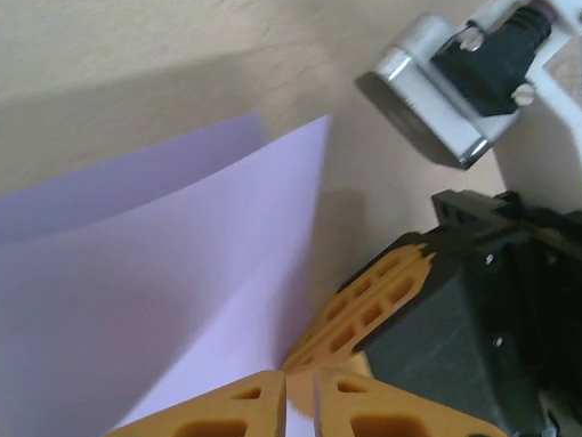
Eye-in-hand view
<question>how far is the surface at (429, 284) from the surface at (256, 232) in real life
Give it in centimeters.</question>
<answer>Around 5.4 centimeters.</answer>
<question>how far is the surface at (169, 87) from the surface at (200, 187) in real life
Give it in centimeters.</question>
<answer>Around 2.8 centimeters.</answer>
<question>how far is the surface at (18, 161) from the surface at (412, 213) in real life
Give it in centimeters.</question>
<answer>Around 16.6 centimeters.</answer>
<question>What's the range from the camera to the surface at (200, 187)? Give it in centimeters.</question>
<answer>Approximately 12.5 centimeters.</answer>
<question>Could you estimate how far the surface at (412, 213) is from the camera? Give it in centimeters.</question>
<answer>The depth is 21.2 centimeters.</answer>
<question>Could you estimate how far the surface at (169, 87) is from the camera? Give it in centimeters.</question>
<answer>11.6 centimeters or so.</answer>
